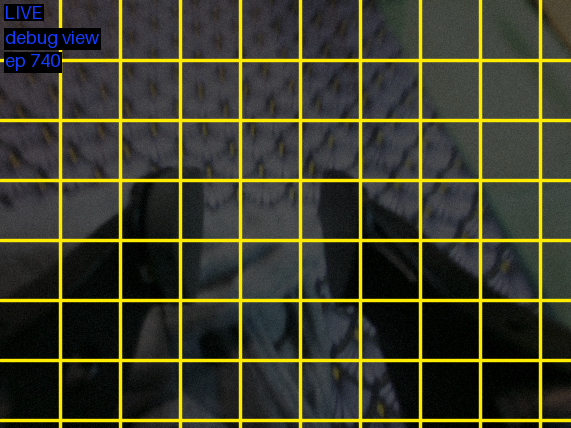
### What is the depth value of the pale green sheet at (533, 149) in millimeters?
297 mm

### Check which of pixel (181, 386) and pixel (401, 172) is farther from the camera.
pixel (401, 172)

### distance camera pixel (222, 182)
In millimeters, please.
228 mm

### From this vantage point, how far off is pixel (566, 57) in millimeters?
367 mm

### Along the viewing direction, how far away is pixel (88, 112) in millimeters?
233 mm

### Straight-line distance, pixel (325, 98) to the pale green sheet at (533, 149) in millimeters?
185 mm

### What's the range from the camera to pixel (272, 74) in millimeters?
279 mm

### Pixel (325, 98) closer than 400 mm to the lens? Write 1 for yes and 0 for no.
1

